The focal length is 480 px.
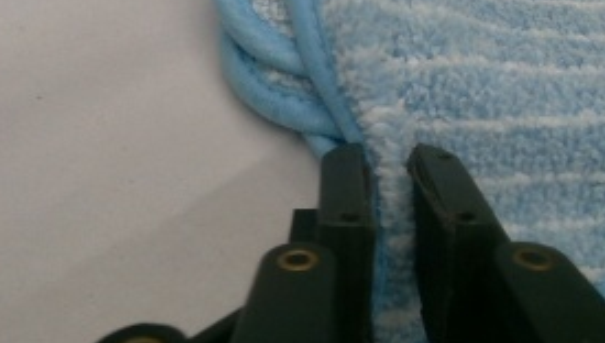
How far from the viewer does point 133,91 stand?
0.399ft

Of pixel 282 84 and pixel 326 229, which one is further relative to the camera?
pixel 282 84

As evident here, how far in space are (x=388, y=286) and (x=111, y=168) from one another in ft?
0.225

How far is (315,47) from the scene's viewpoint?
0.098 m

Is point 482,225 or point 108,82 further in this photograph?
point 108,82

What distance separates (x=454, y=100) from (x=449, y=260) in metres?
0.037

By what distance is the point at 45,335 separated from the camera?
9.6 centimetres

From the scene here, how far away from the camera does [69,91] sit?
0.120 m

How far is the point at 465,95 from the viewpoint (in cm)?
9.3

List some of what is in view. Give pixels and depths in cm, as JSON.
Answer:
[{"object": "cloth", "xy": [553, 82], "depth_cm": 9.8}]

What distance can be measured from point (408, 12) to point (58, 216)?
3.41 inches

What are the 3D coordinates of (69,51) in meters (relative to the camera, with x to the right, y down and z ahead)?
(-0.059, -0.030, 0.124)

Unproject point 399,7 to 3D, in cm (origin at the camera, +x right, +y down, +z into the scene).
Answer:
(2.1, -3.5, 9.9)

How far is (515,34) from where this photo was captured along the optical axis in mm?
106

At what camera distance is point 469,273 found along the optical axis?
70 millimetres

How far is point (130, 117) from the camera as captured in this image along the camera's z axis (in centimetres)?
11.8

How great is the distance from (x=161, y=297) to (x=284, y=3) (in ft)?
0.224

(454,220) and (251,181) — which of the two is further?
(251,181)
